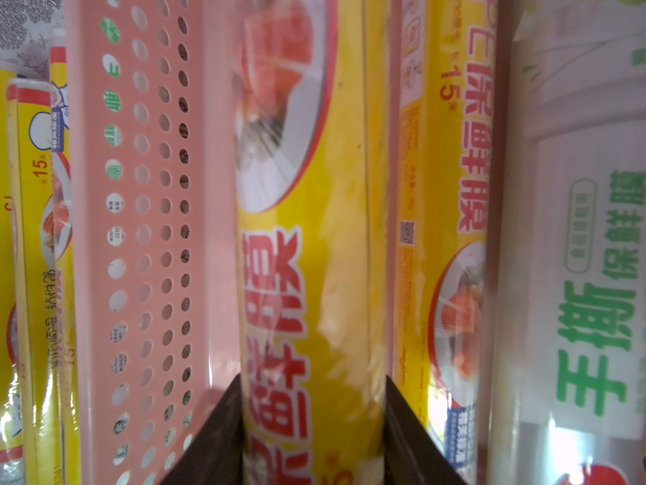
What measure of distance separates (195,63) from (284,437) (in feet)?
0.65

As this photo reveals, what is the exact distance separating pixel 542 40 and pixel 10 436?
0.40 metres

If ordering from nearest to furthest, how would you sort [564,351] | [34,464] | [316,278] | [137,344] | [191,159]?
[316,278]
[564,351]
[137,344]
[191,159]
[34,464]

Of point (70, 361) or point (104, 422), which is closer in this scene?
point (104, 422)

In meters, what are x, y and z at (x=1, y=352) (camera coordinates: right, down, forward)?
(-0.248, 0.079, 0.195)

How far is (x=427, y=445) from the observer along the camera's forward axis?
6.3cm

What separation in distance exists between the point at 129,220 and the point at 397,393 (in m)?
0.14

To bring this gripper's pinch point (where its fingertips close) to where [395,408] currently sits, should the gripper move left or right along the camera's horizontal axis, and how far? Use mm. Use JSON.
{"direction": "right", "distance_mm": 24}

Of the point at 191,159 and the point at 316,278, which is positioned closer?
the point at 316,278

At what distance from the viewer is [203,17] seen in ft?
0.57

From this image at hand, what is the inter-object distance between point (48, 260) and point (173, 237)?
11.5 cm

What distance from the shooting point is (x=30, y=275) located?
0.610ft

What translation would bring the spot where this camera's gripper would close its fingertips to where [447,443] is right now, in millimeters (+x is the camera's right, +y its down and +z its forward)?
(63, 38, 36)

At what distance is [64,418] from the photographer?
0.19m

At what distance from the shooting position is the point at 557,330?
11.0 centimetres

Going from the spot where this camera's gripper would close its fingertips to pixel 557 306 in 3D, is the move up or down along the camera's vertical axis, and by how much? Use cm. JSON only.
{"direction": "up", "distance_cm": 2.7}

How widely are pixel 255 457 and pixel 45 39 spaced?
0.33 metres

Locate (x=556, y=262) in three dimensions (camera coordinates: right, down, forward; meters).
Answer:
(0.088, 0.007, 0.109)

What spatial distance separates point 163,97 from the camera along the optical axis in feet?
0.49

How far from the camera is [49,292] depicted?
190 mm

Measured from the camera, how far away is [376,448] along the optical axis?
71 mm

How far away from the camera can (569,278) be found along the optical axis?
0.11 meters

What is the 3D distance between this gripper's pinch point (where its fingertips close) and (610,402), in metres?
0.11

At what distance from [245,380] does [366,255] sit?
44mm

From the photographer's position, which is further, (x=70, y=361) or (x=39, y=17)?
(x=39, y=17)

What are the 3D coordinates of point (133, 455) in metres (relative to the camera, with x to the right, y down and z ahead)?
(-0.105, 0.110, 0.146)

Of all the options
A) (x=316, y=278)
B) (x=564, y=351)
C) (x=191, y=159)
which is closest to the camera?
(x=316, y=278)
